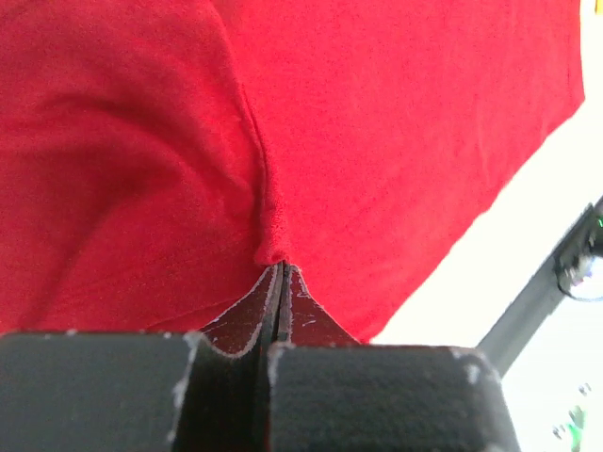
Measure the straight-line distance from the point at <488, 21> to the point at <268, 23>. Use cm.
20.2 cm
What's the camera depth reading for the point at <411, 296>? Use cm.
32.8 cm
What's the as-the-crow-flies distance from the point at <187, 314> to the point at <594, 192>? Use cm.
61.8 cm
